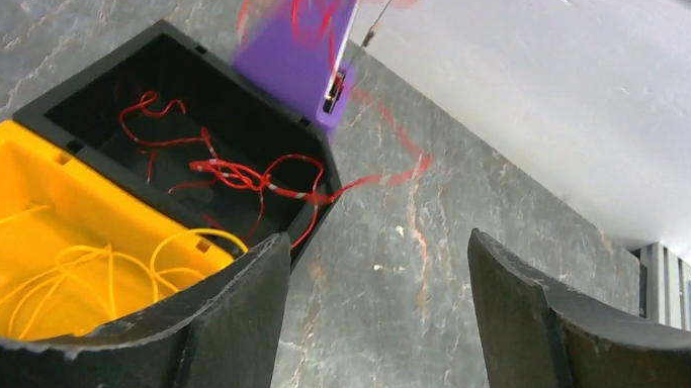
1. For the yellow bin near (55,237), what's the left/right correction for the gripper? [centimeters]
Left: 21.2 cm
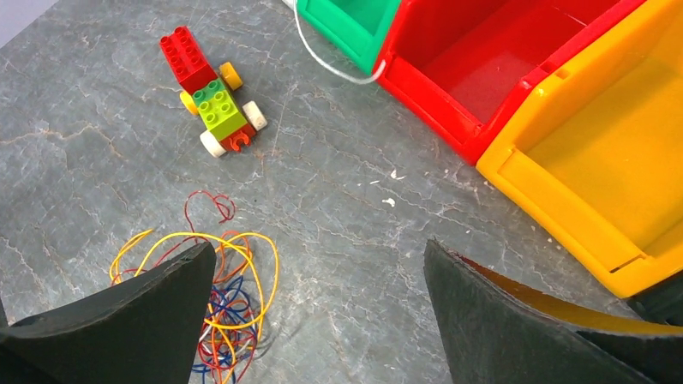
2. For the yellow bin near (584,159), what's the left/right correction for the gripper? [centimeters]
Right: 19.8 cm
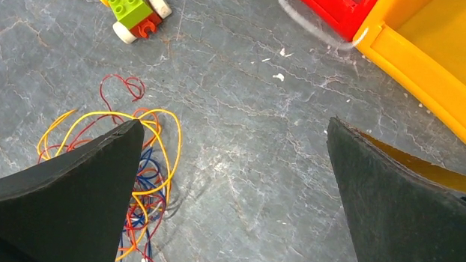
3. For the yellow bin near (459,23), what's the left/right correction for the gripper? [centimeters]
Right: 18.7 cm
